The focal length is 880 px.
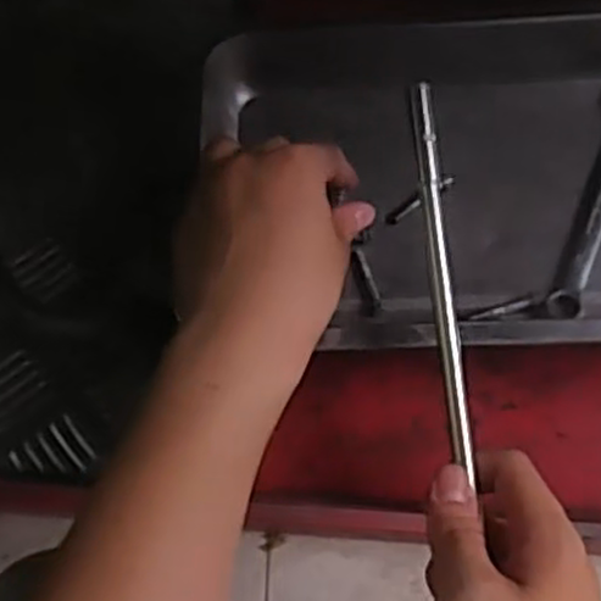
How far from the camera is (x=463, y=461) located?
0.375 m

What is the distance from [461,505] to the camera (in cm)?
36.5

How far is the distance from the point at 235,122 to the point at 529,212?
0.182 meters

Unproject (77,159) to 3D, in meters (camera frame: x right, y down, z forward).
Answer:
(-0.137, -0.087, 0.539)

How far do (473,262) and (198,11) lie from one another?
262 millimetres

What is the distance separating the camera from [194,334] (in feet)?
1.196

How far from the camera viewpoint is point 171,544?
33.8 cm

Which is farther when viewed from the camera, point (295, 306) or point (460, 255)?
point (460, 255)

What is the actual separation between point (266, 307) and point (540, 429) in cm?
16.2

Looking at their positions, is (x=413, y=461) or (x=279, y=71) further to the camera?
(x=279, y=71)

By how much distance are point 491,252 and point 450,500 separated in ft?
0.553

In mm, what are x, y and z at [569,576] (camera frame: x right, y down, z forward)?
(102, 105, 333)

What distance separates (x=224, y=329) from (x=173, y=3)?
1.040 ft

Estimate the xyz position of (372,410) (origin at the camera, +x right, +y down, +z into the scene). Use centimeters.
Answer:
(3.7, 5.6, 45.1)

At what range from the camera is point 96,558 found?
33.4 centimetres

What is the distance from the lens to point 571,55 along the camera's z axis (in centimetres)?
52.8

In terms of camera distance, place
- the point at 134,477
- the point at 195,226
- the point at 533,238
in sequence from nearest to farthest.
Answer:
the point at 134,477, the point at 195,226, the point at 533,238

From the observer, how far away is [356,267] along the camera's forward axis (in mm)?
480

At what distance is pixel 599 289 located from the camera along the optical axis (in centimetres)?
46.7

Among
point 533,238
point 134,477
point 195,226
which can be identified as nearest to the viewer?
point 134,477

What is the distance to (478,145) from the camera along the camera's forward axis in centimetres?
51.8

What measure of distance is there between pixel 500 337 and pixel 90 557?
20.9 cm

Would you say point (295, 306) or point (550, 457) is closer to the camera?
point (295, 306)
